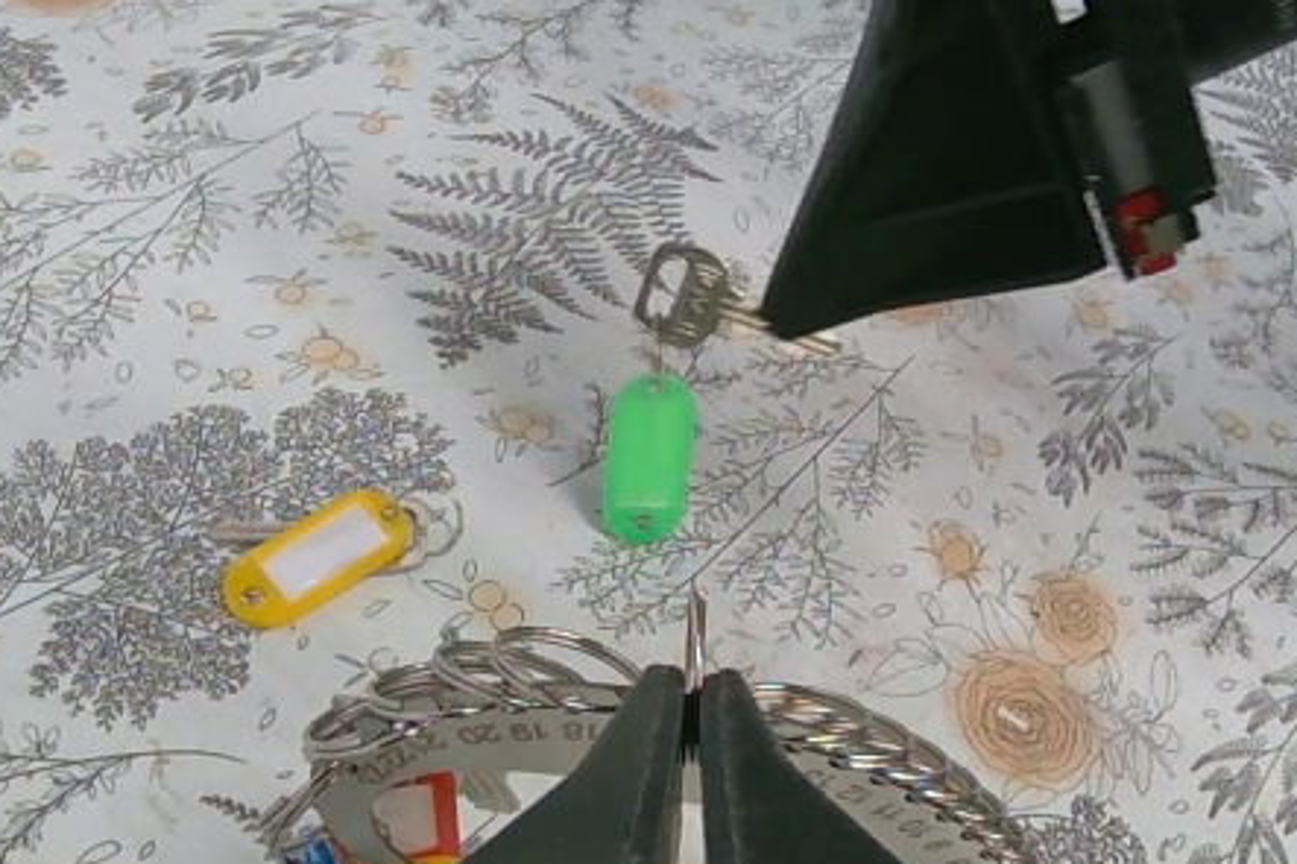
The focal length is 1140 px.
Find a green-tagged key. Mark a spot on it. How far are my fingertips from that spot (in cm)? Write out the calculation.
Where the fingertips would meet: at (686, 690), depth ≈ 14.9 cm
Green-tagged key: at (654, 414), depth ≈ 29.9 cm
Ahead = object depth - fingertip depth = 29.9 - 14.9 = 15.0 cm
Right of the fingertips ≈ -1.2 cm
Down from the fingertips ≈ -5.4 cm
Distance = √(ahead² + right² + down²) = √(15.0² + (-1.2)² + (-5.4)²) = 16.0 cm
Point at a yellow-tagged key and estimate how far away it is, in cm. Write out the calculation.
Location: (361, 531)
Opposite edges: (230, 611), (403, 507)
Apparent size = √((403 - 230)² + (611 - 507)²) = 202 px
Actual size ≈ 4.9 cm
Distance = focal length × actual size / apparent size = 1140 × 4.9 / 202 = 27.7 cm
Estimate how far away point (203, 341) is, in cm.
31.9
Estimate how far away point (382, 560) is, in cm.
28.6
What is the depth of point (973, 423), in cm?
36.8
